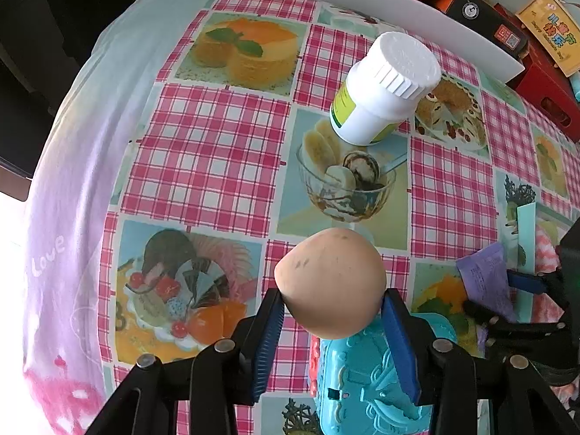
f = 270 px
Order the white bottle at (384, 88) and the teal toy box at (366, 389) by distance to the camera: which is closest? The teal toy box is in front.
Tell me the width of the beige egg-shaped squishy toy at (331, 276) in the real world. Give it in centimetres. Best guess: 4.5 centimetres.
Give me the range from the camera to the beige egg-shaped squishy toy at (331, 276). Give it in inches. It's roughly 4.1 inches from the lens.
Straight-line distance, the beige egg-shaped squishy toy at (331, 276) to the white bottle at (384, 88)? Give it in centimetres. Estimated: 12.5 centimetres.
